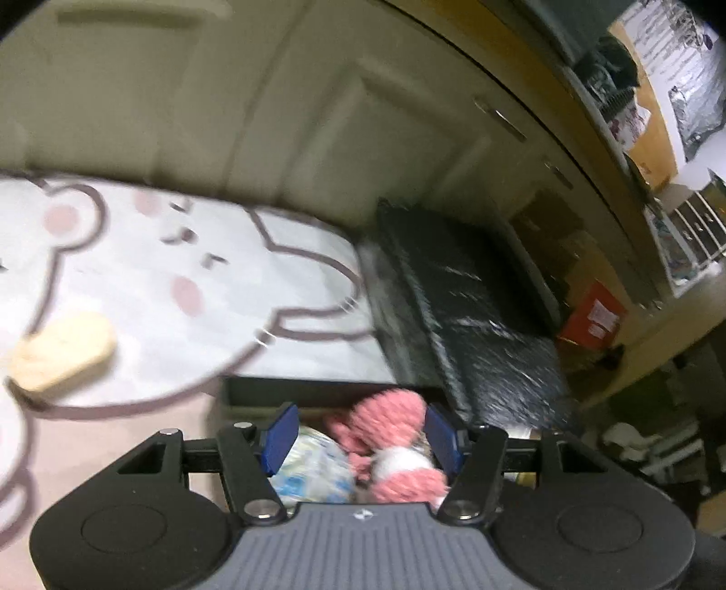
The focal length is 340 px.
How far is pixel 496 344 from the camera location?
347 millimetres

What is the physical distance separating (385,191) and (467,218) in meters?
0.152

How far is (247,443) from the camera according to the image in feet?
0.286

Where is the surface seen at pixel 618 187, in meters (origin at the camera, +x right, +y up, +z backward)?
(0.438, 0.213, -0.413)

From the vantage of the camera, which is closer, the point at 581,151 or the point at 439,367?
the point at 439,367

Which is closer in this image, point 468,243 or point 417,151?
point 417,151

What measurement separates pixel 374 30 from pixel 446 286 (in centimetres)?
28.7

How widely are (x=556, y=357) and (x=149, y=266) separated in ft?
1.632

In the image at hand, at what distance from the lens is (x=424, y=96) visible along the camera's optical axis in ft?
1.033

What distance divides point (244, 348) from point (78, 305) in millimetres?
160

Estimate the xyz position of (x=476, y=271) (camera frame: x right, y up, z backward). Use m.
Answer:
(0.153, 0.055, -0.413)

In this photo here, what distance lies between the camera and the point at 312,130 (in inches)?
13.47

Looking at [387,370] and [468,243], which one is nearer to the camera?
[387,370]

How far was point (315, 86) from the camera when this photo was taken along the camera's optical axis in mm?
297

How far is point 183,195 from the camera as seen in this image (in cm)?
35.3

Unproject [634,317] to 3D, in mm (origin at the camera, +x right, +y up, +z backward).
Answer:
(642, -7, -592)

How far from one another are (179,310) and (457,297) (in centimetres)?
28.2

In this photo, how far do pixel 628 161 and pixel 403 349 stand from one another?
1.668 ft

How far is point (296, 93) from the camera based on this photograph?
0.991ft

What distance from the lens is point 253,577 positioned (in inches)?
1.56

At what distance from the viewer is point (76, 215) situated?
0.262 meters

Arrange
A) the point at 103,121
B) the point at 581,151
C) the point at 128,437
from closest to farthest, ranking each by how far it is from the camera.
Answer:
1. the point at 128,437
2. the point at 103,121
3. the point at 581,151

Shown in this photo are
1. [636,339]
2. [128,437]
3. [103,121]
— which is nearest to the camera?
[128,437]
